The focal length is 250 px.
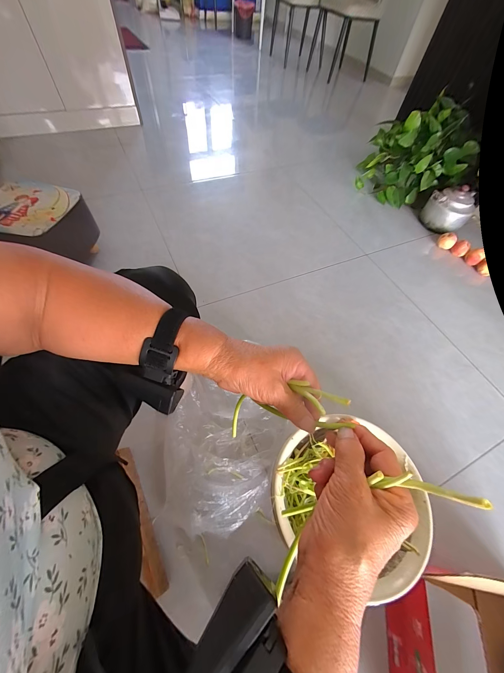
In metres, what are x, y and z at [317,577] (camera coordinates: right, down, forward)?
(0.043, 0.159, 0.167)

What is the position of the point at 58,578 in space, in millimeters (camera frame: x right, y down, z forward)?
(-143, 178, 187)

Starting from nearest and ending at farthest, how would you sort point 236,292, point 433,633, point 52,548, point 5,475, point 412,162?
1. point 5,475
2. point 52,548
3. point 433,633
4. point 236,292
5. point 412,162

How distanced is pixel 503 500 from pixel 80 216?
59.23 inches

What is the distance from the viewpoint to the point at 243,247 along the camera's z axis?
1.104 m

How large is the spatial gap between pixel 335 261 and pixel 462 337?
565mm

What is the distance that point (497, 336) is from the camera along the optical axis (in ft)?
3.221

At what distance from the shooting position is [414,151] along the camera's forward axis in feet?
3.978

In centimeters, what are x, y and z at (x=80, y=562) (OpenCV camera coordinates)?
(-13.8, 18.1, 20.3)

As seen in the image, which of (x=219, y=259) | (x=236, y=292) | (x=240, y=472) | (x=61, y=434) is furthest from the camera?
(x=219, y=259)

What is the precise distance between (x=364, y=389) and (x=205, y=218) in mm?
1000

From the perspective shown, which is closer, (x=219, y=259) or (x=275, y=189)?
(x=219, y=259)

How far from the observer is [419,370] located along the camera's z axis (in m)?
0.841

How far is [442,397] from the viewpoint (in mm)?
793

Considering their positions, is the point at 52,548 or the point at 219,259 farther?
the point at 219,259

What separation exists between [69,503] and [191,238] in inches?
42.45

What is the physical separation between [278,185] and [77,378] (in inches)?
53.73

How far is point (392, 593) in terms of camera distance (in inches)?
14.30

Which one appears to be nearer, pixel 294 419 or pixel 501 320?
pixel 294 419

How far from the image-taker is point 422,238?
4.115ft

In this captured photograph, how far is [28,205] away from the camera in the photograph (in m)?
0.767

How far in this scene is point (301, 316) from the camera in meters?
0.912

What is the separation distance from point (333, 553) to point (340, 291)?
916mm
